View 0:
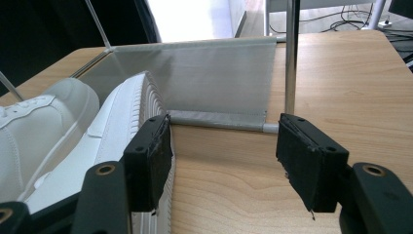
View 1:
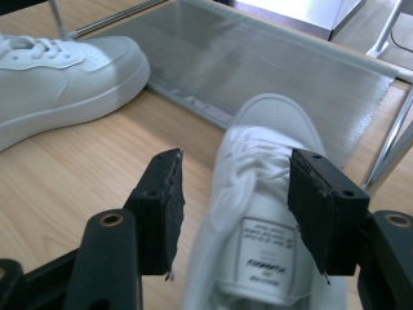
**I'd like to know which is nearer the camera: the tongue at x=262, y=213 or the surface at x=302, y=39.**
The tongue at x=262, y=213.

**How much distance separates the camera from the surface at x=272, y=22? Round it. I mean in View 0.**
Looks like 209 centimeters.

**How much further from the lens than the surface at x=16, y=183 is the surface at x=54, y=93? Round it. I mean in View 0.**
Roughly 5 centimeters.

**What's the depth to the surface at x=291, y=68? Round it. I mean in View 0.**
It's 20 centimeters away.

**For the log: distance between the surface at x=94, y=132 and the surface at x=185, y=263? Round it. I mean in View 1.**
roughly 19 centimeters

